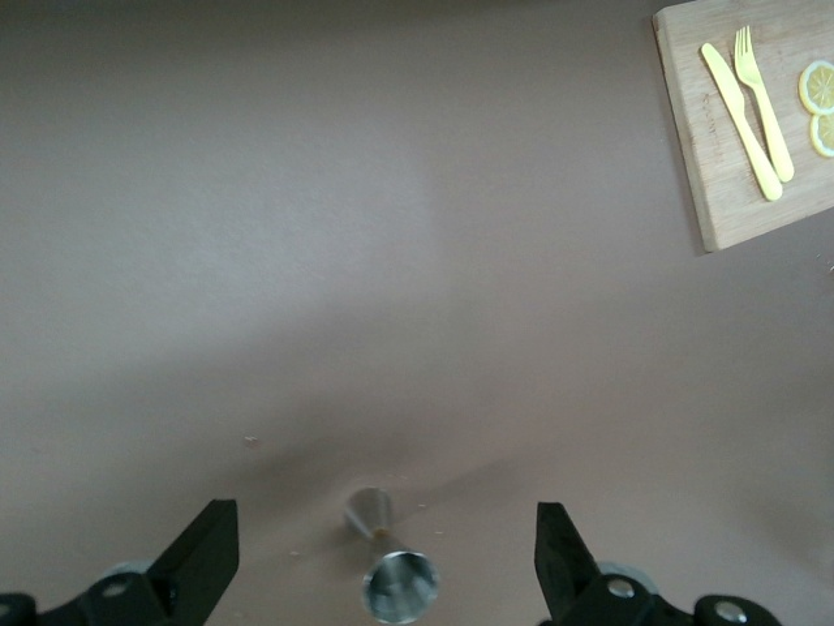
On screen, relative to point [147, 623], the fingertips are higher.
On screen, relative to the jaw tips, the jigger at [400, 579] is lower.
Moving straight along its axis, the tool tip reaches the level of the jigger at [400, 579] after 6 inches.
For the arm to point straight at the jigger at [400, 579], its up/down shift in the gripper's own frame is 5 inches down.
